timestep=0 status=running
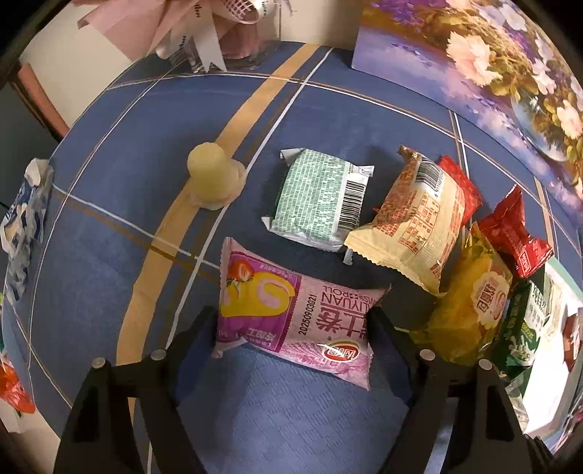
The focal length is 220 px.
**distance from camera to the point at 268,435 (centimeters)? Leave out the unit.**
11.1

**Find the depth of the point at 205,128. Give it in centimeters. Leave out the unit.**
18.5

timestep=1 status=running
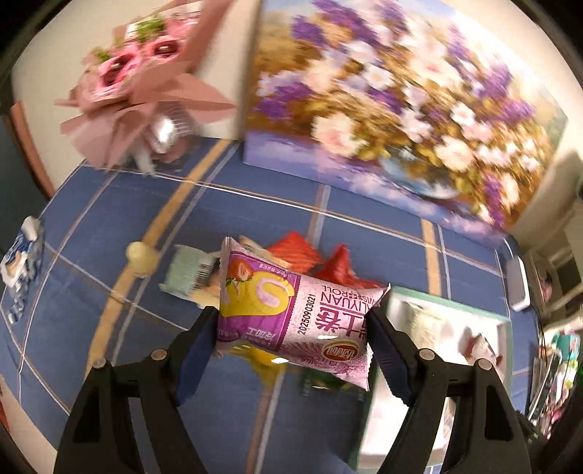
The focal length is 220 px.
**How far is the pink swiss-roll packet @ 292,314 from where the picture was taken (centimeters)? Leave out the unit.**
9.7

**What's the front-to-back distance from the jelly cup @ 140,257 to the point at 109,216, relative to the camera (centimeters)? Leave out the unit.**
5.8

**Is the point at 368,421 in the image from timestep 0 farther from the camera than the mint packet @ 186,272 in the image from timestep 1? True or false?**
false

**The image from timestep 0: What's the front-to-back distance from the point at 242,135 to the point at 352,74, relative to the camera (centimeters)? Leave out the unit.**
3.8

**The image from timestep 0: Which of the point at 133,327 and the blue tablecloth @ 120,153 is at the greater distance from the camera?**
blue tablecloth @ 120,153

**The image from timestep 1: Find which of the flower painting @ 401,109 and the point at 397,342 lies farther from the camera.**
flower painting @ 401,109

